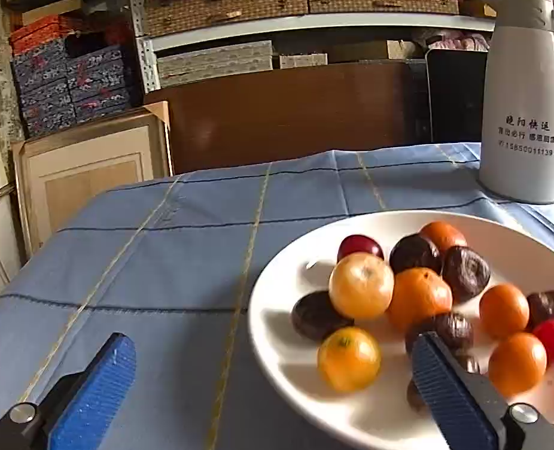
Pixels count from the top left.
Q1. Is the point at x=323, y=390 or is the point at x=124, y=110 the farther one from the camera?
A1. point at x=124, y=110

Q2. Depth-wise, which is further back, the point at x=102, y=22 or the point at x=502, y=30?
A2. point at x=102, y=22

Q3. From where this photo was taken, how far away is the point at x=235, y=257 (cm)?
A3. 37.6

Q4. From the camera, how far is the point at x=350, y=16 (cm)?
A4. 105.9

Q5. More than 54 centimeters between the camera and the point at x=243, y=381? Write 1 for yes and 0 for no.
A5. 0

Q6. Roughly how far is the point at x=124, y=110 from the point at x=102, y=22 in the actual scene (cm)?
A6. 53.9

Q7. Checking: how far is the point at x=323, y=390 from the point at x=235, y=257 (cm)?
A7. 20.1

